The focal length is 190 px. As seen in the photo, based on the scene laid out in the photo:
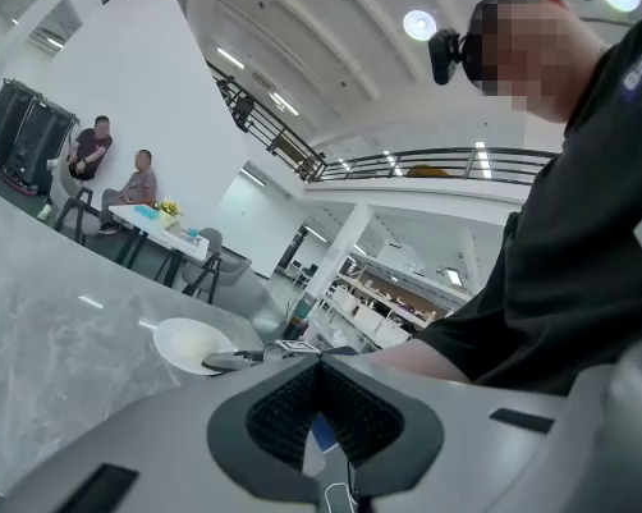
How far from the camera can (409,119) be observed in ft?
12.395

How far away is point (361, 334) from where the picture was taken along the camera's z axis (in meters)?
2.319

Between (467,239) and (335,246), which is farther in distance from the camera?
(335,246)

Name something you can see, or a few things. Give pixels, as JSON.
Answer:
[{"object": "plate", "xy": [189, 343]}]

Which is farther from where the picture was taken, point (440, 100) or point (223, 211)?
point (223, 211)

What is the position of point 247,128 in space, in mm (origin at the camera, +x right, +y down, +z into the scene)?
(-1819, -3212, 4134)

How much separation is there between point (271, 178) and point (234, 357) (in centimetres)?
488.7

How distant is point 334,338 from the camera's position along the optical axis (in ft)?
7.876

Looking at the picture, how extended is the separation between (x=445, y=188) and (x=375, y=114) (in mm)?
4149

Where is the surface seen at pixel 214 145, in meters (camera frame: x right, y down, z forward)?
(-1.620, -1.712, 2.483)

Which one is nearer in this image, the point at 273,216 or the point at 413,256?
the point at 413,256

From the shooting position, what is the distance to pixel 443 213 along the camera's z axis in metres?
2.041

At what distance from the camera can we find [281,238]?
6175 millimetres

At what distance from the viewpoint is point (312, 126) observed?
7.052 meters

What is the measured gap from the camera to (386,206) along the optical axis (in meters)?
2.764

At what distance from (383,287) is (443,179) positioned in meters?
5.017

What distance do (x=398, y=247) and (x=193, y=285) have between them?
2264mm

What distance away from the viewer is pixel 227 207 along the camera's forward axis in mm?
5143
